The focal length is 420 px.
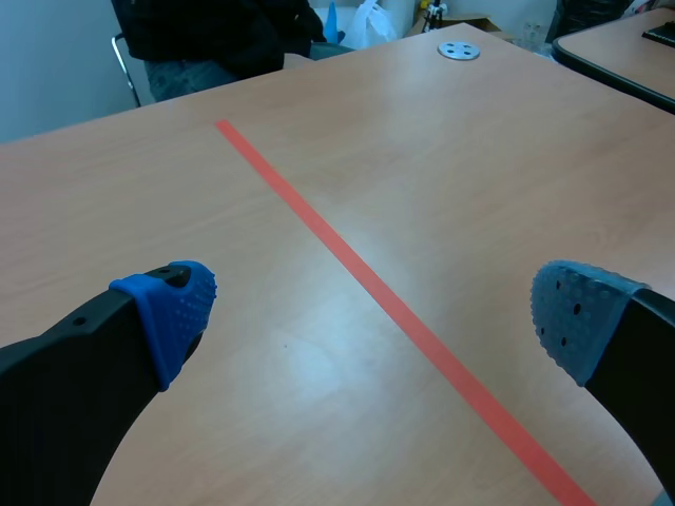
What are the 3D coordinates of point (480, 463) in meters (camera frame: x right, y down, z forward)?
(0.096, 0.140, 0.284)

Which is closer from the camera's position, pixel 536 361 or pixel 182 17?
pixel 536 361

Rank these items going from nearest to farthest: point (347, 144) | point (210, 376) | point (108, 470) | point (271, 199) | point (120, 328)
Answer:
point (120, 328) → point (108, 470) → point (210, 376) → point (271, 199) → point (347, 144)

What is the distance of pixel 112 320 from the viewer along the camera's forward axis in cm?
8.0

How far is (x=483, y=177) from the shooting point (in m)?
0.48

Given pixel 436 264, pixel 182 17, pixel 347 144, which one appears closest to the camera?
pixel 436 264

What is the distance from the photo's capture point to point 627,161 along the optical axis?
1.669 ft

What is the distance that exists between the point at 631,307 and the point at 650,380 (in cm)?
1.4

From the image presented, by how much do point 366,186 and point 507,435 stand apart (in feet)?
0.92

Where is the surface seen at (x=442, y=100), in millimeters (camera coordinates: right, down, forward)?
(140, -222, 572)

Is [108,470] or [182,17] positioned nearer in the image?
[108,470]

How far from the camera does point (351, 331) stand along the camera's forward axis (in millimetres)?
345

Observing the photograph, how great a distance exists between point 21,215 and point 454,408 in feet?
1.47

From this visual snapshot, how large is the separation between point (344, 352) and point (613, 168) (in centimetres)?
41.3

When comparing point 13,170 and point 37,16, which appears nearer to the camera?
point 13,170

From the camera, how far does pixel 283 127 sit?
52.1 cm

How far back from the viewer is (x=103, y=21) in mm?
883

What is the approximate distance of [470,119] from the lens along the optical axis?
54.5 centimetres

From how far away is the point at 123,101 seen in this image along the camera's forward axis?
996 mm

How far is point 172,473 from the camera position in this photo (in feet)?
0.89

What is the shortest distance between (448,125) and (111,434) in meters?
0.53

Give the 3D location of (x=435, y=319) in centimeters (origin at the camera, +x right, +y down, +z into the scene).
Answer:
(8.0, 5.1, 35.5)

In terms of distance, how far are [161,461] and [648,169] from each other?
599mm
